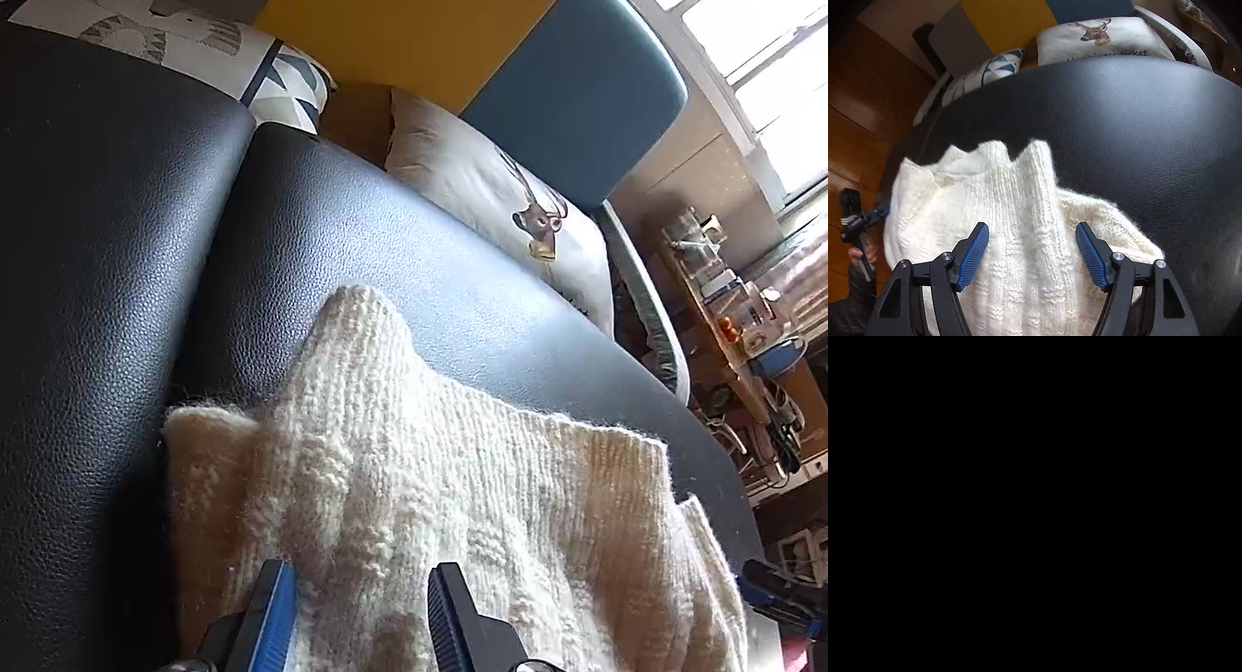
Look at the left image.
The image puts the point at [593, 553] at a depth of 17 cm.
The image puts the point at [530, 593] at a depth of 15 cm.
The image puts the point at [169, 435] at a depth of 14 cm.
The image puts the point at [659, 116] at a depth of 93 cm.
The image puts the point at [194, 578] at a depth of 12 cm.
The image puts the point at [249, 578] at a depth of 11 cm.
